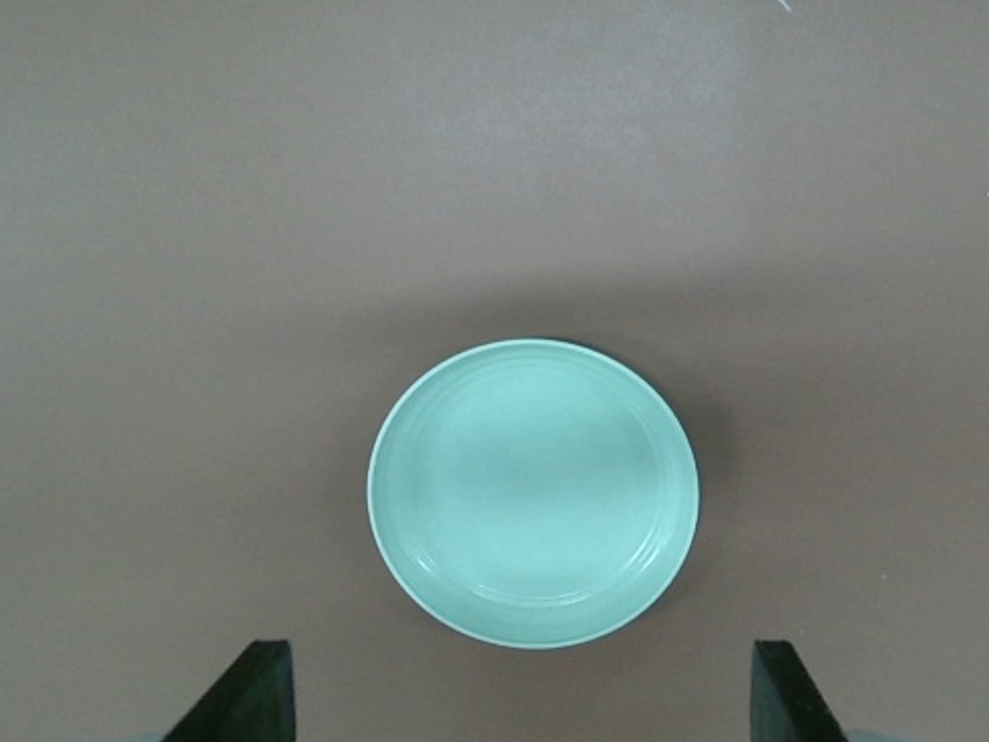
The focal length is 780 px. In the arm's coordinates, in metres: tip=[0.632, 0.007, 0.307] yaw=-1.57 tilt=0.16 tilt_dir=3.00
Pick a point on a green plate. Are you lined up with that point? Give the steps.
Green plate: at (533, 483)
Spot straight below the gripper: (566, 347)
Offset right in the picture ≈ -0.023 m
Offset up in the picture ≈ -0.088 m
Picture right, in the arm's axes = (cos(yaw), sin(yaw)) = (cos(-1.57), sin(-1.57)) = (0.001, -1.000)
Picture up, in the arm's axes = (-sin(yaw), cos(yaw)) = (1.000, 0.001)
Move = offset right * picture right + offset up * picture up = -0.023 * (0.001, -1.000) + (-0.088) * (1.000, 0.001) = (-0.088, 0.023) m
New position = tip + move = (0.632, 0.007) + (-0.088, 0.023) = (0.544, 0.030) m
Length of the move = sqrt((-0.088)^2 + 0.023^2) = 0.091 m
Lined up (within 0.02 m)? 0.091 >= 0.02, so no
